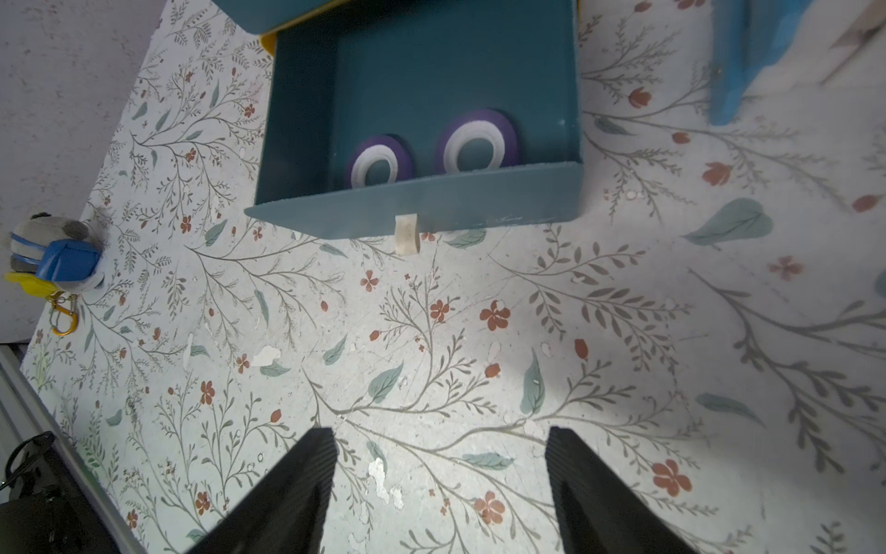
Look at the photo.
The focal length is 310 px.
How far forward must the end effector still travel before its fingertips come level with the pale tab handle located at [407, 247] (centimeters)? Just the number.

9.8

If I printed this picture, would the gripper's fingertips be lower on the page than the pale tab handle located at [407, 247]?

yes

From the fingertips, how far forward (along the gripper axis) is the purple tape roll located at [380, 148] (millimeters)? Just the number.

181

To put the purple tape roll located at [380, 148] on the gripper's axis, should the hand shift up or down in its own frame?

up

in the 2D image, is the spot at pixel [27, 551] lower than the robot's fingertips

yes

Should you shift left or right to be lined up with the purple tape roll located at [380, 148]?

left

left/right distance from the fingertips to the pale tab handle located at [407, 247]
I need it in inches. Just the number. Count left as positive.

0.8

